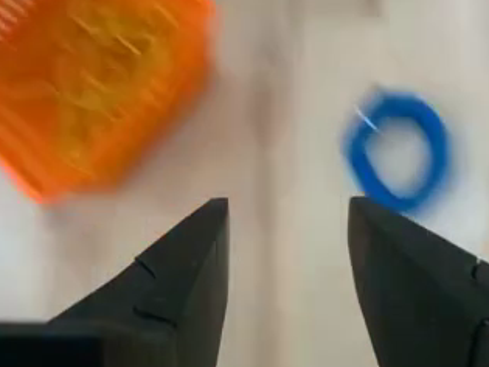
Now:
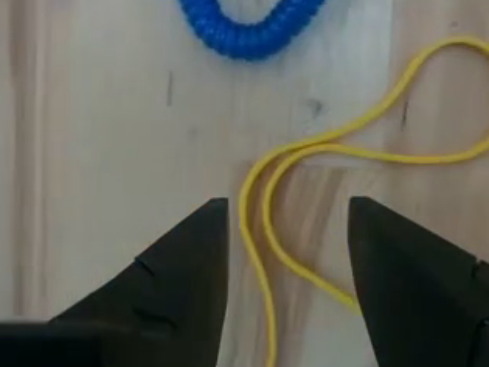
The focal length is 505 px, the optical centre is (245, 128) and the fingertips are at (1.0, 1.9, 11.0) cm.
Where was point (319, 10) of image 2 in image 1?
[446, 189]
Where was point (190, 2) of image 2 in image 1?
[367, 183]
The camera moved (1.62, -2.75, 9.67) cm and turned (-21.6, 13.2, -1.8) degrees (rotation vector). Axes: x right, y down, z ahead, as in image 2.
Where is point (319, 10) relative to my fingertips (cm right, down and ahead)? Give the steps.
Match in image 1: (446, 189)
Lens distortion: small, but there's too little parallax to triangulate reliably
Depth: about 13.1 cm
Right of the camera = (x - centre x) * depth / focal length = (319 - 245) * 13.1 / 505 = 1.9 cm
Down from the camera = (y - centre y) * depth / focal length = (10 - 128) * 13.1 / 505 = -3.1 cm
Offset = (right, down, depth) - fingertips = (1.9, -3.1, 13.1) - (1.0, 1.9, 11.0) = (0.9, -5.0, 2.1) cm
Between the fingers? no
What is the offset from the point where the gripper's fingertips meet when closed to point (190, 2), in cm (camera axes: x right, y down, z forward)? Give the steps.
Match in image 1: (367, 183)
Lens distortion: small
Corrected for the turn = (367, 183) rotated by (21.6, -13.2, 1.8) degrees = (250, -9)
Shift in x = 250 - 190 = 60 px
Pixels from centre = 250 - 245 = 5 px
Depth = (focal length * move right - pixels from centre * move ahead) / shift = (505 * 1.62 - 5 * 9.67) / 60 = (818.1 - 48.35) / 60 = 769.75 / 60 = 12.8 cm
Right of the camera = (x - centre x) * depth / focal length = (190 - 245) * 12.8 / 505 = -1.4 cm
Down from the camera = (y - centre y) * depth / focal length = (2 - 128) * 12.8 / 505 = -3.2 cm
Offset = (right, down, depth) - fingertips = (-1.4, -3.2, 12.8) - (1.0, 1.9, 11.0) = (-2.4, -5.1, 1.8) cm
Between the fingers? no
